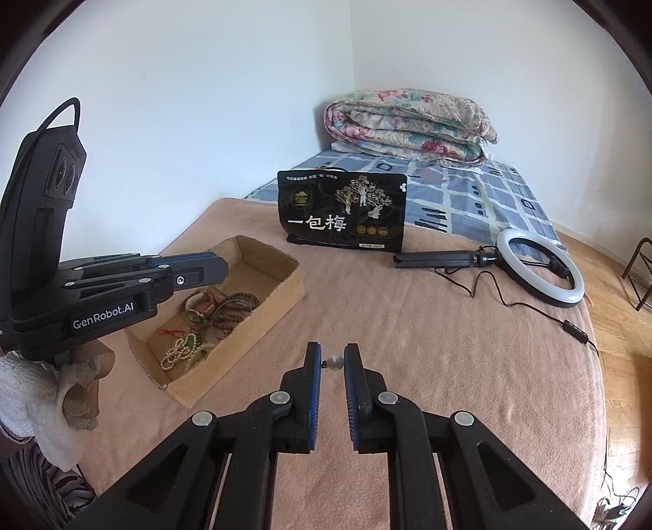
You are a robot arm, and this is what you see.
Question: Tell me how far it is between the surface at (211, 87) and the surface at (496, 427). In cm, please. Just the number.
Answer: 91.9

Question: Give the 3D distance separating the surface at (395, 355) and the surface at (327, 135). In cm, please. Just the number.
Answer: 113.5

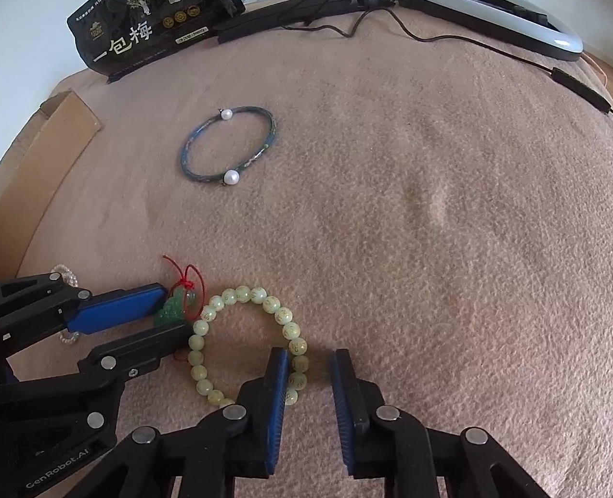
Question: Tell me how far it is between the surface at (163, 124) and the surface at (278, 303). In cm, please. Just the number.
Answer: 19.5

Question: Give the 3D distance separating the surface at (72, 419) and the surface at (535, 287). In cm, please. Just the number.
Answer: 20.4

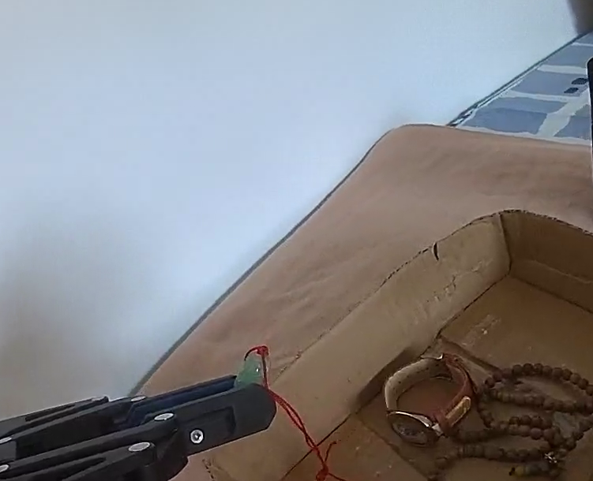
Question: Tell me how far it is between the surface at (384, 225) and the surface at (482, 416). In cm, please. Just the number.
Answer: 24.8

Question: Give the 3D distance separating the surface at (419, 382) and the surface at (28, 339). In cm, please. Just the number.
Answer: 34.3

